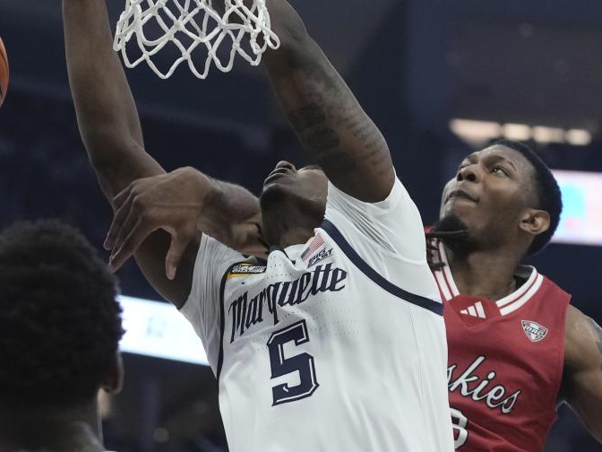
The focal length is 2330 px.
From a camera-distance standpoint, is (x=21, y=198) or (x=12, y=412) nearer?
(x=12, y=412)

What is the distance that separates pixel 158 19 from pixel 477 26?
24.7 meters

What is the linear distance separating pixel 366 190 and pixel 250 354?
511 millimetres

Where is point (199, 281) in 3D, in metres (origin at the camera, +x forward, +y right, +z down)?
(6.13, -0.27, 0.15)

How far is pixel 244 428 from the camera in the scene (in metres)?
5.43

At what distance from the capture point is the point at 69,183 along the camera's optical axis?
94.8 ft

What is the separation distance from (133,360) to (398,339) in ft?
73.5

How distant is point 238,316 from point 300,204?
0.38 m

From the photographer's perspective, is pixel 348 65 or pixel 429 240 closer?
pixel 429 240

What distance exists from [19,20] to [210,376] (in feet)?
23.8

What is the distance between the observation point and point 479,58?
106ft

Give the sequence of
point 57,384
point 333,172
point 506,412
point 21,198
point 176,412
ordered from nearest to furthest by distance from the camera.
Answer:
point 57,384, point 333,172, point 506,412, point 21,198, point 176,412

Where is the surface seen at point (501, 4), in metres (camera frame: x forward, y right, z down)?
(28.87, 2.48, -2.74)

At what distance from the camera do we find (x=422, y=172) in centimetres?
2844

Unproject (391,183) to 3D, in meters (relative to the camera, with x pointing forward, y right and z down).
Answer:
(5.52, 0.22, -0.10)

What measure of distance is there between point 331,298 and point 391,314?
0.15 meters

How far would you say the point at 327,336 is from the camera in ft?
17.7

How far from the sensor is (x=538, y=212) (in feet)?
23.7

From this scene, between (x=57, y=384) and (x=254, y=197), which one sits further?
(x=254, y=197)

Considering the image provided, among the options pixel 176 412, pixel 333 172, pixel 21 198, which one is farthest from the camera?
pixel 176 412

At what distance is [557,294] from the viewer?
22.8 feet

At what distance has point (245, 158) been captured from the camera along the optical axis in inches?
1218

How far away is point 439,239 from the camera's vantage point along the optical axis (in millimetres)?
7087
